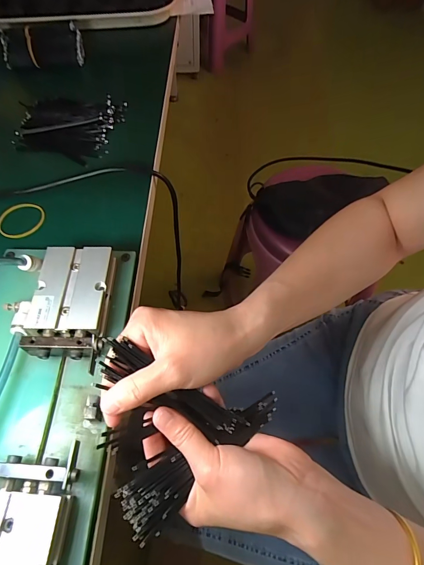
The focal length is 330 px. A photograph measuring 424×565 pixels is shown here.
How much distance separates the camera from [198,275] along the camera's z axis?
3.683 ft

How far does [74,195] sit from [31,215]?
0.154ft

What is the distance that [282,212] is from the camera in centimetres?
67.2

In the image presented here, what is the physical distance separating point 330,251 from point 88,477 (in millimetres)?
251

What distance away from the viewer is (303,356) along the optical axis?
44.0cm

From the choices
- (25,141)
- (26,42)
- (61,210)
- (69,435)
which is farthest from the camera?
(26,42)

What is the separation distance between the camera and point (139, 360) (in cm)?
21.6

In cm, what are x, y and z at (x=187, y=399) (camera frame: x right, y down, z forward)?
(-1.7, 8.0, 22.2)

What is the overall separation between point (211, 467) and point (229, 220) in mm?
1380

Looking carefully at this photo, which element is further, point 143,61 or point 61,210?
point 143,61

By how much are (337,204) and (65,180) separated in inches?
19.98

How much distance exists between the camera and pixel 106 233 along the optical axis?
1.077 feet

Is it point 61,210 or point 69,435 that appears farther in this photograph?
point 61,210

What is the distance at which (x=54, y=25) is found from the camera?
0.48 metres

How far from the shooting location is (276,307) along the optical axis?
0.25 m

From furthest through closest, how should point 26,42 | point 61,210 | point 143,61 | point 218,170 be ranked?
point 218,170
point 143,61
point 26,42
point 61,210

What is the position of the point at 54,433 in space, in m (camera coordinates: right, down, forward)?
(-0.107, 0.102, 0.216)

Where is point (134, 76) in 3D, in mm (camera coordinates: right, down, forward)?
(-140, -363, 609)

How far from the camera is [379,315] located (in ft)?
1.40

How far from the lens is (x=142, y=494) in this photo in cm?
20.1

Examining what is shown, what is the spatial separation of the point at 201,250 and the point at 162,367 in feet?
4.29

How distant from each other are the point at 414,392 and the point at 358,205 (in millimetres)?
173

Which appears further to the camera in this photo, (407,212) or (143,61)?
(143,61)
